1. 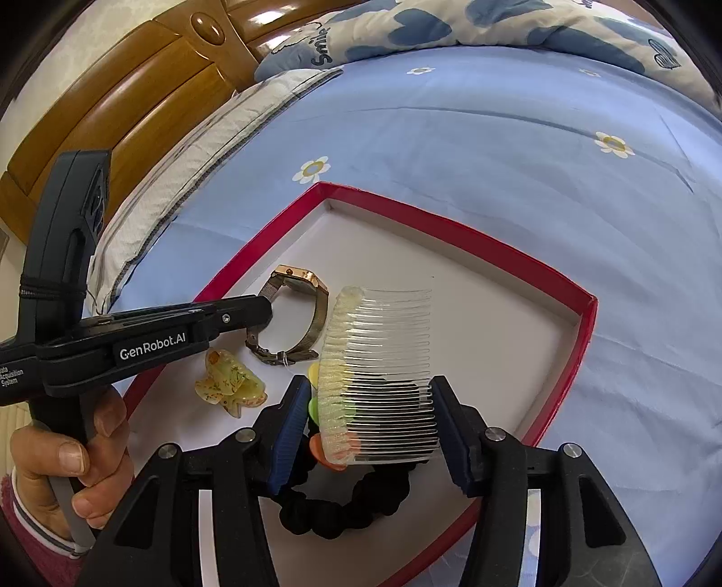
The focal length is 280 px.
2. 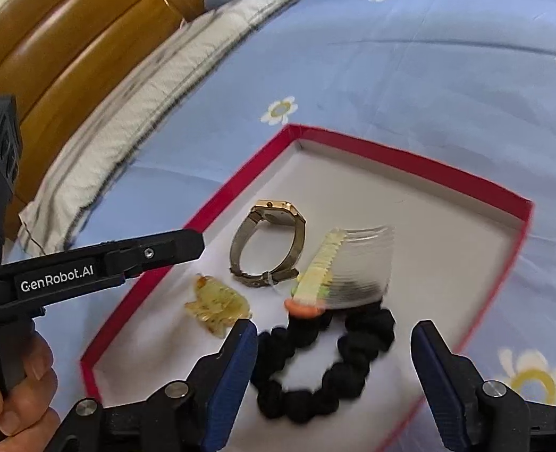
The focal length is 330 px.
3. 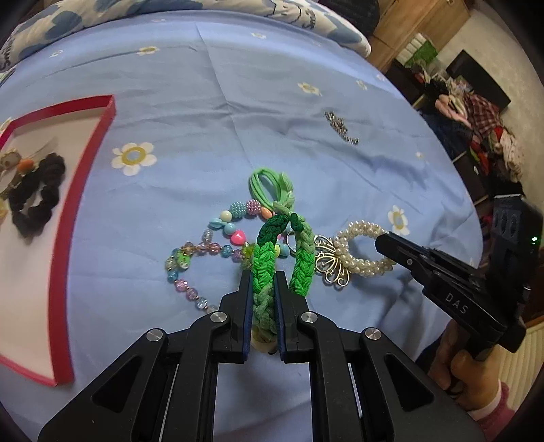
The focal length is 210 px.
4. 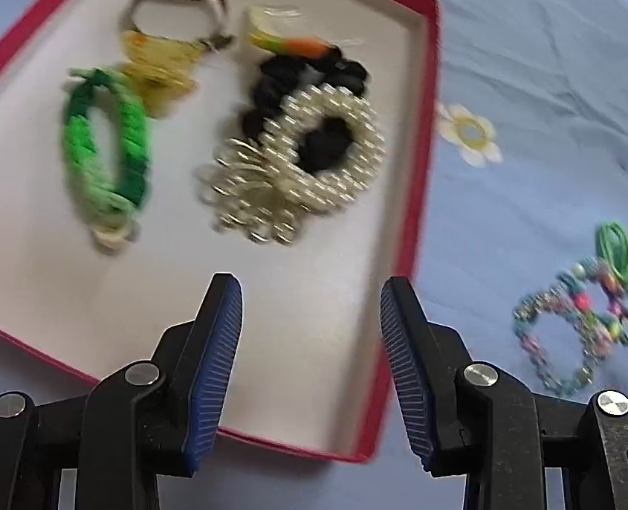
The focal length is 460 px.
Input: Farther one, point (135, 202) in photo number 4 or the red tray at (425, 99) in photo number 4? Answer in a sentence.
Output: Seen from the camera, of point (135, 202) in photo number 4 and the red tray at (425, 99) in photo number 4 the further one is the red tray at (425, 99) in photo number 4.
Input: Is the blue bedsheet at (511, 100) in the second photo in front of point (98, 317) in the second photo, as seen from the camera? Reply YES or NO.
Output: YES
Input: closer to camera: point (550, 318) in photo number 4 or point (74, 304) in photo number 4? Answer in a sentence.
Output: Comparing point (550, 318) in photo number 4 with point (74, 304) in photo number 4, the nearer to the camera is point (74, 304) in photo number 4.
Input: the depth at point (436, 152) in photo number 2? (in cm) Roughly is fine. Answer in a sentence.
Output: As far as I can tell, point (436, 152) in photo number 2 is 21 cm from the camera.
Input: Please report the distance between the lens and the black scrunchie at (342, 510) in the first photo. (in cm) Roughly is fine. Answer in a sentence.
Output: The black scrunchie at (342, 510) in the first photo appears at a camera distance of 10 cm.
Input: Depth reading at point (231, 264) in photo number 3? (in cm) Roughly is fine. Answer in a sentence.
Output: The depth of point (231, 264) in photo number 3 is 16 cm.
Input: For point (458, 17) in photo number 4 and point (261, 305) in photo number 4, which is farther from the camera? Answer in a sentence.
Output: Between point (458, 17) in photo number 4 and point (261, 305) in photo number 4, the one lying at greater depth is point (458, 17) in photo number 4.
